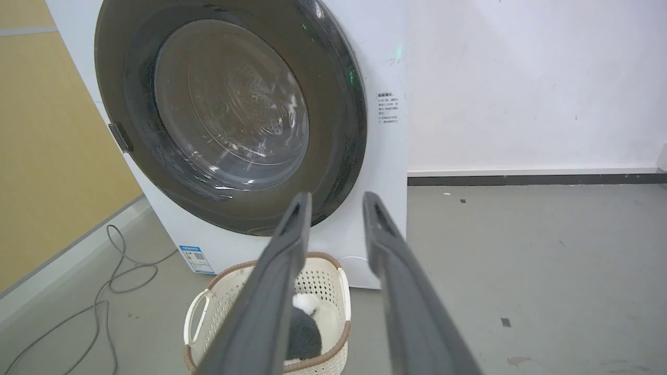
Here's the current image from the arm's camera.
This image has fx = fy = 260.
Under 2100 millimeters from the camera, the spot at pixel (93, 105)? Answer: yes
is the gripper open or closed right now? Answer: open, nothing held
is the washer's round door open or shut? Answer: The round door is shut.
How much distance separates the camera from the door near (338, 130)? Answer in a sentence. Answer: It's 390 millimeters away.
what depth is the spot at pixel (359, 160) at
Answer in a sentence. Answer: I'd say 398 millimeters.
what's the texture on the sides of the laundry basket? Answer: perforated with small holes
